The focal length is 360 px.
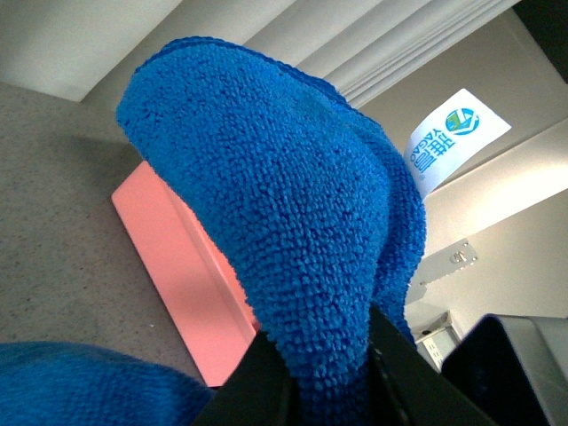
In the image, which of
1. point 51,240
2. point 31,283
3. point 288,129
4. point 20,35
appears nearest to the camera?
point 288,129

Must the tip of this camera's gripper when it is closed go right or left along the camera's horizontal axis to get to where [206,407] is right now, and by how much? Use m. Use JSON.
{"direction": "left", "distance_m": 0.021}

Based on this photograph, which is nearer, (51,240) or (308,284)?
(308,284)

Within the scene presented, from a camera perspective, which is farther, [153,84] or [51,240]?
[51,240]

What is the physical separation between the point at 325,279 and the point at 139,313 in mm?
391

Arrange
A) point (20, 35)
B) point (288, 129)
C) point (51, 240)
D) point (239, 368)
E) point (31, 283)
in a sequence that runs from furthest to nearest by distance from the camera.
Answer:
point (20, 35), point (51, 240), point (31, 283), point (288, 129), point (239, 368)

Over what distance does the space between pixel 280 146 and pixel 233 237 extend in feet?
0.079

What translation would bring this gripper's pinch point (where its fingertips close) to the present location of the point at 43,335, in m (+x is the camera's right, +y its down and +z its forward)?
(-0.218, 0.081, 0.204)

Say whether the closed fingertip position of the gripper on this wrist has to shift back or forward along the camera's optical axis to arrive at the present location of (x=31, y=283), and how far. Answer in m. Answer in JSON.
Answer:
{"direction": "forward", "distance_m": 0.219}

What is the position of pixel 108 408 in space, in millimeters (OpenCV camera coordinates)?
(-46, 50, 92)

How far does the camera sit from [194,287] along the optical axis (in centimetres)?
42.2

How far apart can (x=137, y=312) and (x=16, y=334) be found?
128mm

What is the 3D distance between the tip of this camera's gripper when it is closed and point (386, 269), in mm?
25

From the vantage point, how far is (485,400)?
0.113 meters

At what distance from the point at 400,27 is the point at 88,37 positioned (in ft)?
2.123

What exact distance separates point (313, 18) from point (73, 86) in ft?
1.323

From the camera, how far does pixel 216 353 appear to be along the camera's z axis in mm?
420

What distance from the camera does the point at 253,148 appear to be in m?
0.082

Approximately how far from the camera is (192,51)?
9.7cm

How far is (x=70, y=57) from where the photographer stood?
17.03 inches

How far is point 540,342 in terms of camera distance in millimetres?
102

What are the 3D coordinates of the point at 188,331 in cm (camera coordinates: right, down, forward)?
(-11.7, 14.0, 43.6)

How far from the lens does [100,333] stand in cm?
35.3

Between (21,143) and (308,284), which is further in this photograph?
(21,143)

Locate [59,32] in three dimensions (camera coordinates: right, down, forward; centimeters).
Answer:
(-25.6, -21.3, 40.2)

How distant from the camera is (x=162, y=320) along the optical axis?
1.413ft
